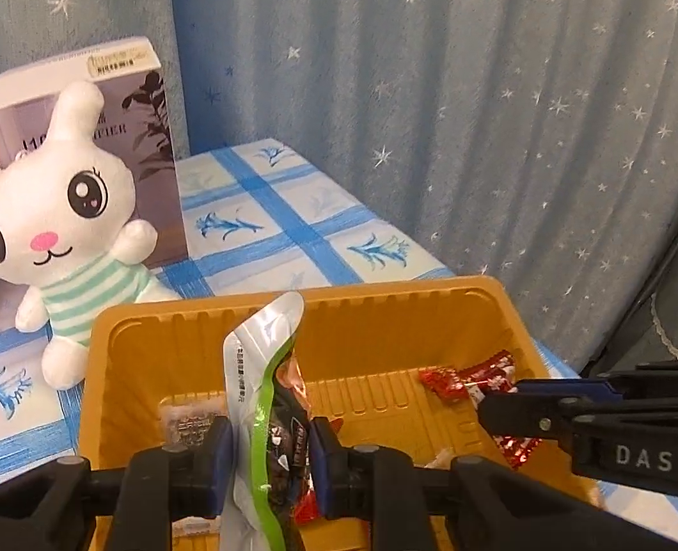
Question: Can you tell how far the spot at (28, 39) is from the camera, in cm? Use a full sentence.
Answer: The camera sees the spot at (28, 39) at a depth of 37.5cm.

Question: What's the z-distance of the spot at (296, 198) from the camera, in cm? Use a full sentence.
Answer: Relative to the camera, the spot at (296, 198) sits at a depth of 50.7cm.

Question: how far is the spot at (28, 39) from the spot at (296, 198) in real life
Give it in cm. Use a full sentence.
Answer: The spot at (296, 198) and the spot at (28, 39) are 34.2cm apart.

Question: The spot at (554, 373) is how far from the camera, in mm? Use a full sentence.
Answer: The spot at (554, 373) is at a depth of 360mm.

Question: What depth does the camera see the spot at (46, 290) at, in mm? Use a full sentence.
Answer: The depth of the spot at (46, 290) is 274mm.

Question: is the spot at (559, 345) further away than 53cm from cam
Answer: Yes

